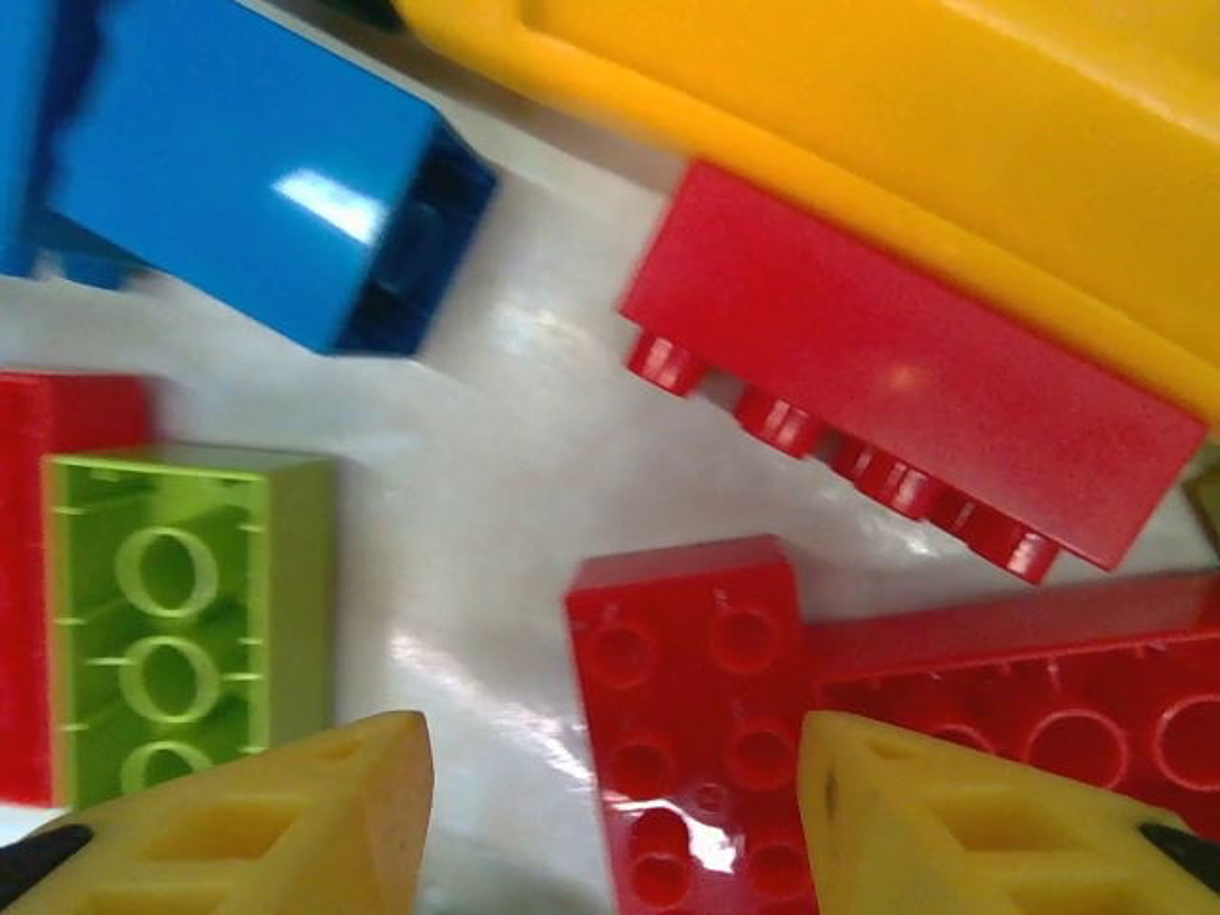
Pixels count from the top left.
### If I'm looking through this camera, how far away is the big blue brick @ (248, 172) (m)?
0.086 m

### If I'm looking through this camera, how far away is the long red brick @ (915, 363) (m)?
0.083 m

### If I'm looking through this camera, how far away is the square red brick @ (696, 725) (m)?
0.102 m

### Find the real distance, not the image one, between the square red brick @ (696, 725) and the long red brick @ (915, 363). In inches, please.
2.2 in

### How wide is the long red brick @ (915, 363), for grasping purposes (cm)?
2.4 cm

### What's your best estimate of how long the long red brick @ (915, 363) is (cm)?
6.3 cm

